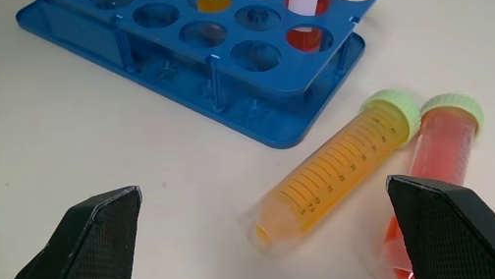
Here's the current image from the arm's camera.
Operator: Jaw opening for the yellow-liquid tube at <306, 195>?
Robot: about 2.9 cm
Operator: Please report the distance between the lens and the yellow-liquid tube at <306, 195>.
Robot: about 19.9 cm
